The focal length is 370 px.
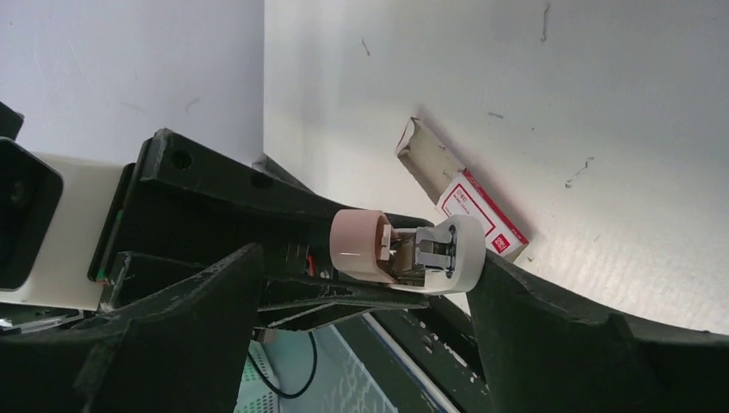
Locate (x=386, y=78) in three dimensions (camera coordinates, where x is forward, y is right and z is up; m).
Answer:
(0.352, 0.018, 0.122)

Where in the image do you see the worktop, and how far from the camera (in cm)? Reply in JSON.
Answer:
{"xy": [602, 86], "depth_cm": 19.1}

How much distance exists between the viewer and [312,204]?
0.533ft

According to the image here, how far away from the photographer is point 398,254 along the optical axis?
140 millimetres

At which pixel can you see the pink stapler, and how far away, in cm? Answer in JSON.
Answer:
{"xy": [403, 249], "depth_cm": 14.0}

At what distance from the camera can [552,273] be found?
22.6 centimetres

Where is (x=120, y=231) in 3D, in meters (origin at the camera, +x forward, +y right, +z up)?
(0.135, -0.091, -0.009)

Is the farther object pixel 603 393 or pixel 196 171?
pixel 196 171

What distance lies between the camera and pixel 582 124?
0.661 ft

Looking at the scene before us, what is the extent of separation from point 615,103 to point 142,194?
0.223 metres

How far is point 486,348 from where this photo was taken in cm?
12.1

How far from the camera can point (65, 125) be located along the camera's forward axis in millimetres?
597

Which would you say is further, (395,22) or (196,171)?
(395,22)

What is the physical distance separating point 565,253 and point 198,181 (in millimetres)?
202

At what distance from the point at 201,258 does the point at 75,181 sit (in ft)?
0.174

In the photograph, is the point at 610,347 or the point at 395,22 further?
the point at 395,22

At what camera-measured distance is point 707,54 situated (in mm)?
155

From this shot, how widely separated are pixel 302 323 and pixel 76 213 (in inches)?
4.36

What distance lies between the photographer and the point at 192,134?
0.699 m
